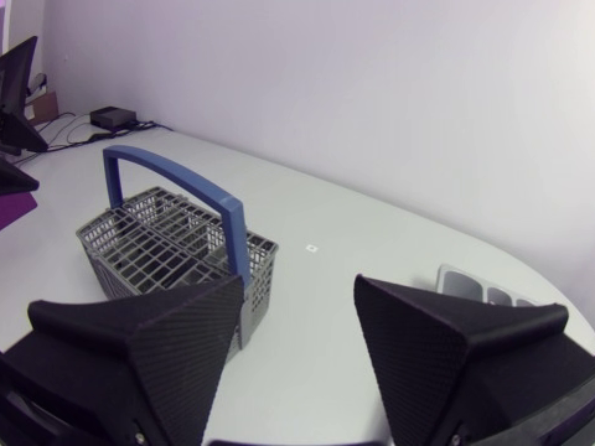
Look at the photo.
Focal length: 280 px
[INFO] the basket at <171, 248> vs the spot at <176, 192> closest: basket at <171, 248>
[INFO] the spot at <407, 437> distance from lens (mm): 64
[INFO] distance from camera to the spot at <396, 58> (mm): 514
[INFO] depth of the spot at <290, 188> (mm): 667
